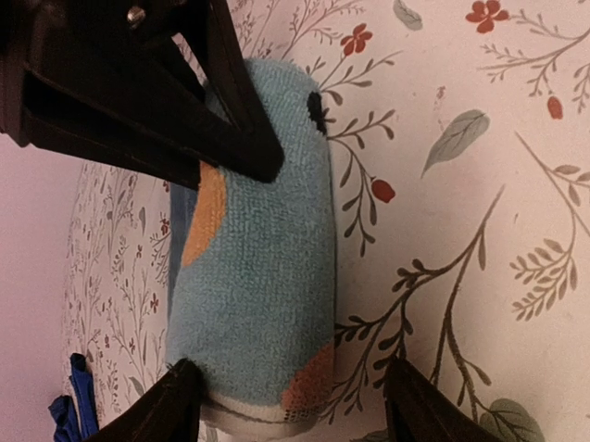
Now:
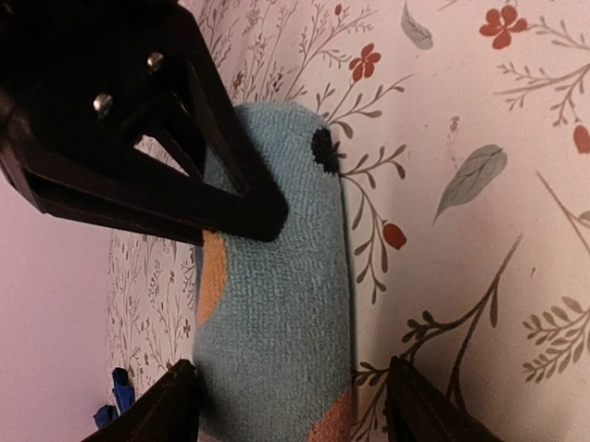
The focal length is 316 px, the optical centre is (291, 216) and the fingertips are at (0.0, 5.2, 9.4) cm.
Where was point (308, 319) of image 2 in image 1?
[300, 260]
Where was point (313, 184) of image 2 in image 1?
[307, 138]
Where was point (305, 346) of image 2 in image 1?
[295, 287]
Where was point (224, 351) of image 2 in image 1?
[212, 290]
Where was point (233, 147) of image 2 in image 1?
[240, 89]
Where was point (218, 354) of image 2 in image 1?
[205, 294]
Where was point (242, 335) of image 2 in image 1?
[234, 273]
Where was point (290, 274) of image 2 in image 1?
[286, 215]
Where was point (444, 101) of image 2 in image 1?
[431, 73]
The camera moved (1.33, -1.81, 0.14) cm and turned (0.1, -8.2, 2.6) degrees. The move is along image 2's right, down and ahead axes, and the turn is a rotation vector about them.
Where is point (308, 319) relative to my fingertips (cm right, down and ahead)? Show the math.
Match in image 1: (300, 260)
Lens distortion: small
Without the rotation = (300, 260) rotated by (-0.1, 8.2, -2.6) degrees = (348, 260)
Shift in y = 260 - 319 = -59 px
Pixels from centre = 260 - 216 = 44 px
Depth = (focal length * move down - pixels from centre * move ahead) / shift = (316 * (-1.81) - 44 * 0.14) / (-59) = (-571.96 - 6.16) / (-59) = -578.12 / (-59) = 9.8 cm
Right of the camera = (x - centre x) * depth / focal length = (308 - 291) * 9.8 / 316 = 0.5 cm
Down from the camera = (y - centre y) * depth / focal length = (319 - 216) * 9.8 / 316 = 3.2 cm
Offset = (right, down, depth) - fingertips = (0.5, 3.2, 9.8) - (0.0, 5.2, 9.4) = (0.5, -2.0, 0.4) cm
Between the fingers? maybe
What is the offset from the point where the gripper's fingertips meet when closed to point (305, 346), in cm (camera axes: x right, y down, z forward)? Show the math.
Match in image 1: (295, 287)
Lens distortion: too large to triangulate
Depth ~ 8.5 cm
Right of the camera ~ 0.4 cm
Down from the camera ~ 3.7 cm
Offset = (right, down, depth) - fingertips = (0.4, 3.7, 8.5) - (0.0, 5.2, 9.4) = (0.4, -1.5, -0.9) cm
Between the fingers? maybe
